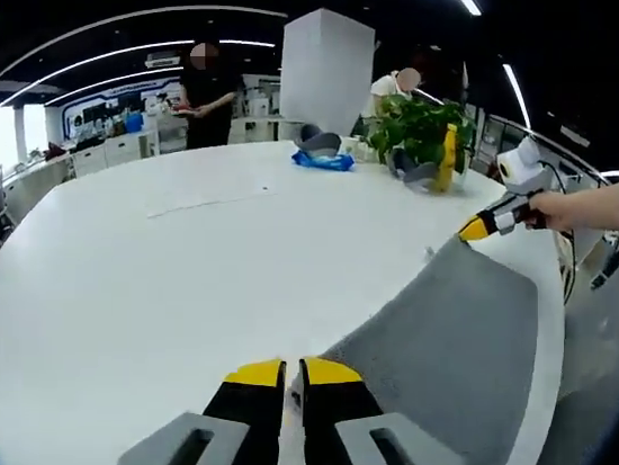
the spot at pixel (313, 274)-the spot at pixel (367, 61) closer to camera: spot at pixel (313, 274)
the spot at pixel (286, 94)-the spot at pixel (158, 287) closer to camera: spot at pixel (158, 287)
the spot at pixel (213, 264)-the spot at pixel (283, 109) closer to camera: spot at pixel (213, 264)
